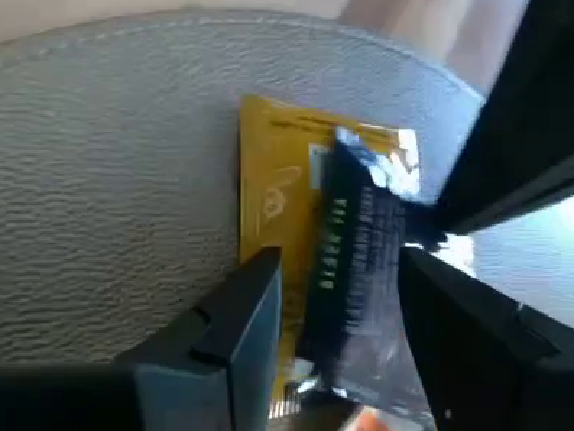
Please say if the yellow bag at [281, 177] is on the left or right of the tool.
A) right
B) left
B
